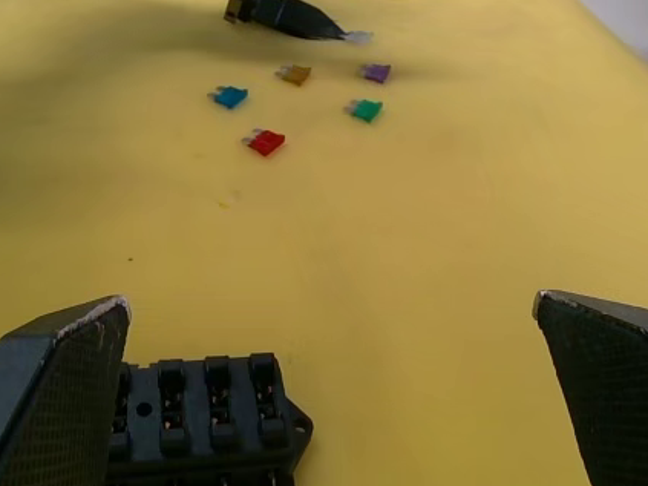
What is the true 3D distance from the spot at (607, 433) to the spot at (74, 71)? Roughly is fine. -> 34 centimetres.
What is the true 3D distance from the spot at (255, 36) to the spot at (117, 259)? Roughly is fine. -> 22 centimetres.
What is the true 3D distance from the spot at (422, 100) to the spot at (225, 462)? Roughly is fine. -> 27 centimetres.
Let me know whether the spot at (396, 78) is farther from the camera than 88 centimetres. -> No.
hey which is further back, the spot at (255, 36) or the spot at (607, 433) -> The spot at (255, 36).
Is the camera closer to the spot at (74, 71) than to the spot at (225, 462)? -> No.
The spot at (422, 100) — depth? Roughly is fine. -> 38 centimetres.
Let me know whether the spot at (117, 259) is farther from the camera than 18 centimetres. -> Yes.
